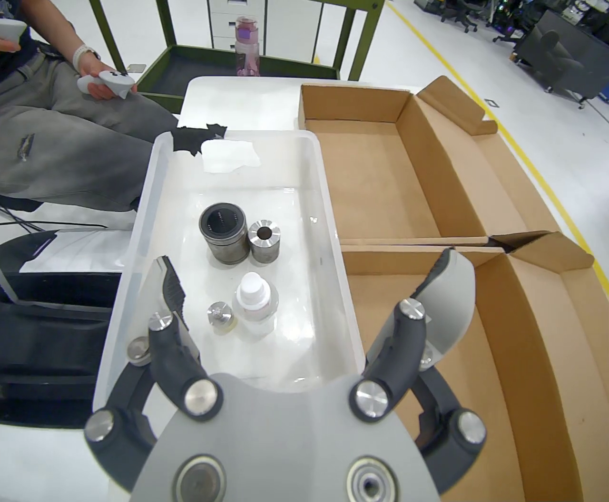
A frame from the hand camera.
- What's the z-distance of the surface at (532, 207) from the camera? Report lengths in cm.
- 40.1cm
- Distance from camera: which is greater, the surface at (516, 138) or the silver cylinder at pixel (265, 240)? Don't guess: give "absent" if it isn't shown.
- the surface at (516, 138)
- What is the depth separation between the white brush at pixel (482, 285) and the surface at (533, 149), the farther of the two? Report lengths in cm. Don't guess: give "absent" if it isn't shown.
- absent
